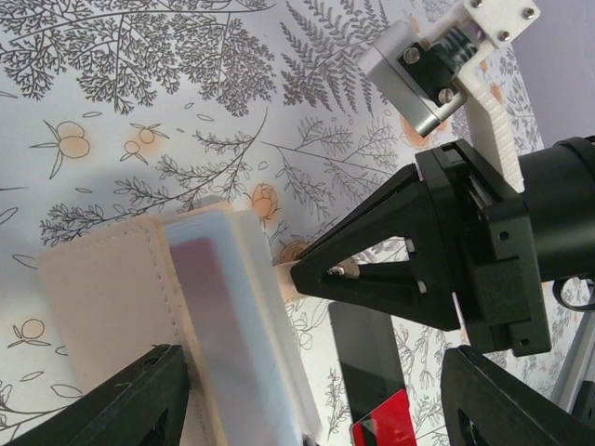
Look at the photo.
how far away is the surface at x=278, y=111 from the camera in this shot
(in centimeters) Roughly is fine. 23 centimeters
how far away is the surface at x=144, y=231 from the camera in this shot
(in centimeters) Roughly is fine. 11 centimeters
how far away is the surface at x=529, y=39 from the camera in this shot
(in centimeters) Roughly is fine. 56 centimeters
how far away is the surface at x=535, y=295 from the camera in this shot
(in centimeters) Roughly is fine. 14 centimeters
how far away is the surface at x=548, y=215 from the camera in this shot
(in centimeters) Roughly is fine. 15 centimeters
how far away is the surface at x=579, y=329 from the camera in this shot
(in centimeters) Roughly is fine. 50 centimeters
